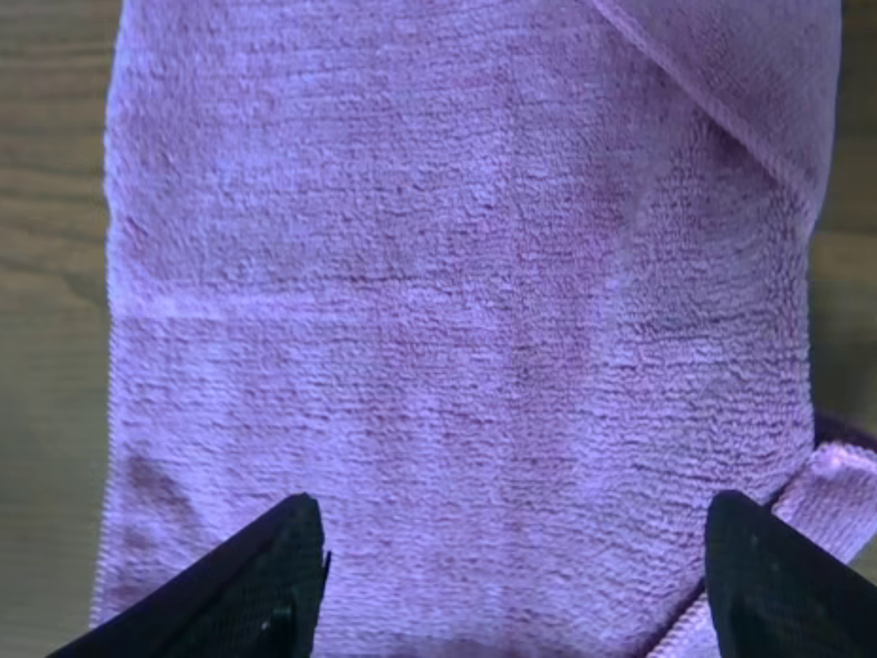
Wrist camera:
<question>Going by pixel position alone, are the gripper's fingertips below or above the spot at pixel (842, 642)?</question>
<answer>above</answer>
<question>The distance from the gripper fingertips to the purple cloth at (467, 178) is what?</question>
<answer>12.9 cm</answer>
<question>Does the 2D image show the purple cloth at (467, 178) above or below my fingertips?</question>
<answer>above</answer>
